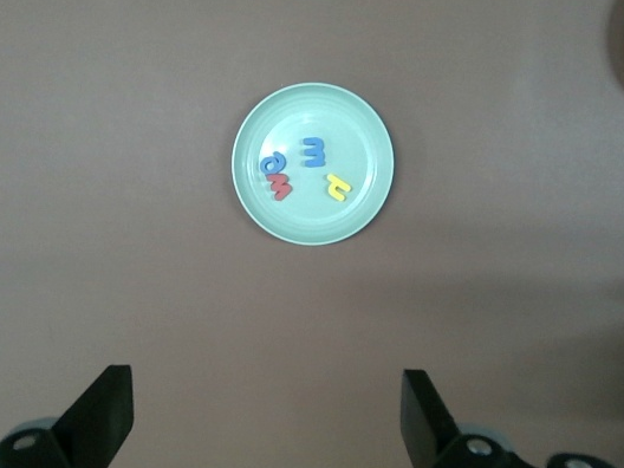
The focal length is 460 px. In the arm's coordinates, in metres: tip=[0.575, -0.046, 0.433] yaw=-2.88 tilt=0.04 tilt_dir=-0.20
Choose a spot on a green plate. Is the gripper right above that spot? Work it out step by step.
Green plate: at (320, 213)
Spot straight below the gripper: (300, 244)
Offset right in the picture ~ 0.027 m
Offset up in the picture ~ 0.038 m
Picture right, in the arm's axes = (cos(yaw), sin(yaw)) = (cos(-2.88), sin(-2.88)) = (-0.966, -0.259)
Picture up, in the arm's axes = (-sin(yaw), cos(yaw)) = (0.259, -0.966)
Move = offset right * picture right + offset up * picture up = 0.027 * (-0.966, -0.259) + 0.038 * (0.259, -0.966) = (-0.016, -0.044) m
Goal = tip + move = (0.575, -0.046) + (-0.016, -0.044) = (0.559, -0.090) m
Length of the move = sqrt((-0.016)**2 + (-0.044)**2) = 0.047 m
Lined up (within 0.02 m)? 0.047 >= 0.02, so no
